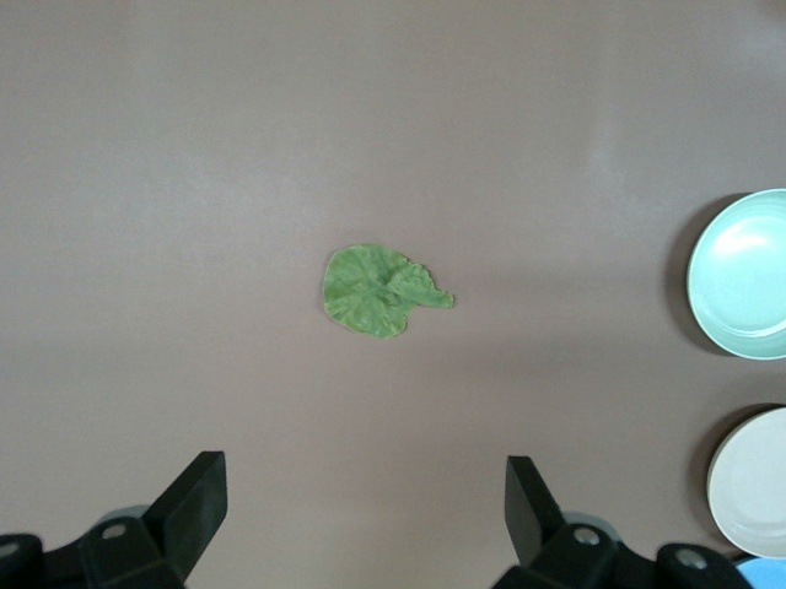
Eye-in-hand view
In gripper-forward terms, how far away is the green lettuce at column 375, row 290 from the tips?
Options: 6.3 centimeters | 39.3 centimeters | 21.4 centimeters | 11.6 centimeters
Answer: 39.3 centimeters
If I want the jaws centered on the green lettuce at column 375, row 290 vertically in the wrist view, how far up or down do I go?
Options: 3.9 centimeters up | 3.9 centimeters down
Answer: 3.9 centimeters up
